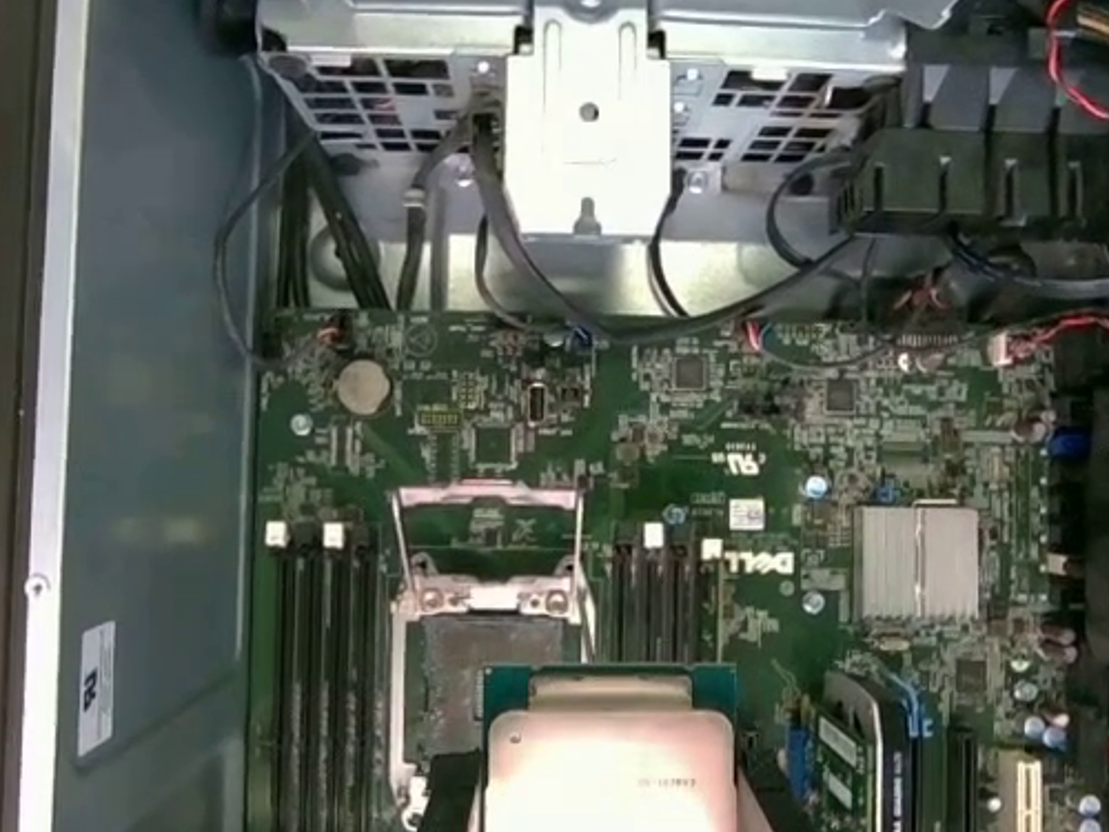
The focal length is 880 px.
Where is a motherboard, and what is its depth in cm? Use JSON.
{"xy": [801, 506], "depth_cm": 33.4}
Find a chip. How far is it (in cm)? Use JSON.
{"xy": [688, 369], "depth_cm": 33.5}
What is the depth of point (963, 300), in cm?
33.7
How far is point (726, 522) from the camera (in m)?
0.333
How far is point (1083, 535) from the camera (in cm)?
31.2
